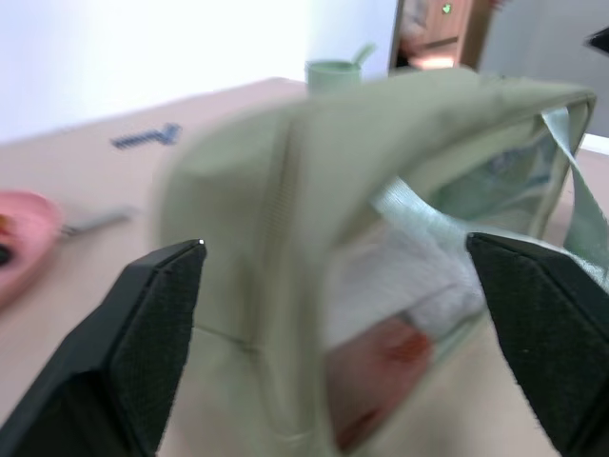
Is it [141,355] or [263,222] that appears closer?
[141,355]

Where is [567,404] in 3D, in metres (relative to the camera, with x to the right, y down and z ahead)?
(0.046, 0.031, 0.066)

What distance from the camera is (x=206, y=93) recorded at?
750mm

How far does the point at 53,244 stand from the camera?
1.064 feet

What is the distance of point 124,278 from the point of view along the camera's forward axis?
7.4cm

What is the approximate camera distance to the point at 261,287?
133 mm

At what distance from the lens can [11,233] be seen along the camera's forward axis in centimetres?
31.4

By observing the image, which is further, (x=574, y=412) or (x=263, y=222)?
(x=263, y=222)

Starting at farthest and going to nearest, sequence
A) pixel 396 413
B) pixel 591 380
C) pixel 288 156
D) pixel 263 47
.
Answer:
pixel 263 47 > pixel 396 413 > pixel 288 156 > pixel 591 380

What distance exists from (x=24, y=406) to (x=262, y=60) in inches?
34.25

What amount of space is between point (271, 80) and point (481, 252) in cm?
85.3

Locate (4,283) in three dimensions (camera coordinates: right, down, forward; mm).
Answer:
(-213, 39, 260)

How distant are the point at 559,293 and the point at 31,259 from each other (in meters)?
0.331

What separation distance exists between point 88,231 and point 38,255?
59 millimetres

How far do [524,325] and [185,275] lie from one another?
7.5 cm

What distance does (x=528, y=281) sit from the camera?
0.252 feet

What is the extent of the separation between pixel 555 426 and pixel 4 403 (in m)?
0.258

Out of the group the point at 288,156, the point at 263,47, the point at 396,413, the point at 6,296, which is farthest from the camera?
the point at 263,47

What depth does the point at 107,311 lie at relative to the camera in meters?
0.065

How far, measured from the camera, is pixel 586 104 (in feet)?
0.643

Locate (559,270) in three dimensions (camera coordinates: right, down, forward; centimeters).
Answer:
(4.9, 0.8, 7.2)

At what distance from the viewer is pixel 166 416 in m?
0.074

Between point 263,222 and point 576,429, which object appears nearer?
point 576,429
